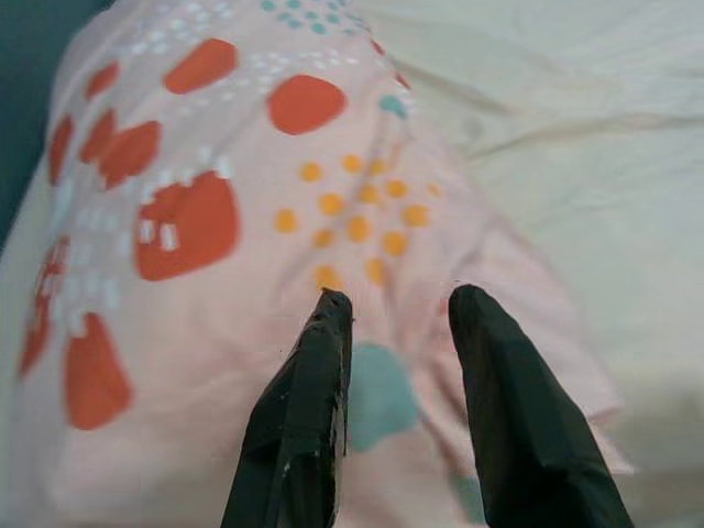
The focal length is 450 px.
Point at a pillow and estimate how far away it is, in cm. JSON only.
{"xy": [208, 220], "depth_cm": 24.7}
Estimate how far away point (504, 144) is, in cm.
47.2
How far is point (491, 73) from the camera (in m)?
0.537
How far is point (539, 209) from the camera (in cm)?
42.4
